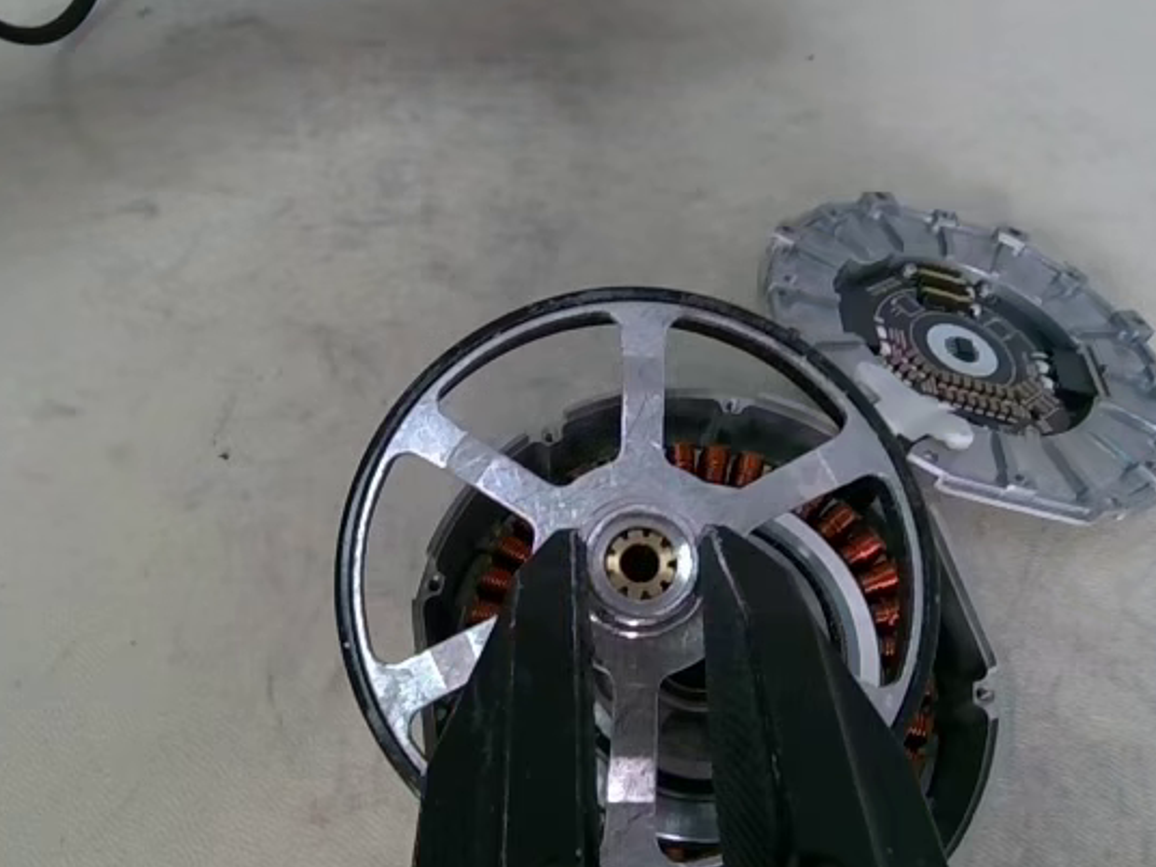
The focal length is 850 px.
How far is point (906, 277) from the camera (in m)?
0.190
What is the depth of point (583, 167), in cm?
22.6
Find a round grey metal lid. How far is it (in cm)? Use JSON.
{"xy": [1029, 395], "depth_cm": 16.9}
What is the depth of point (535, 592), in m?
0.084
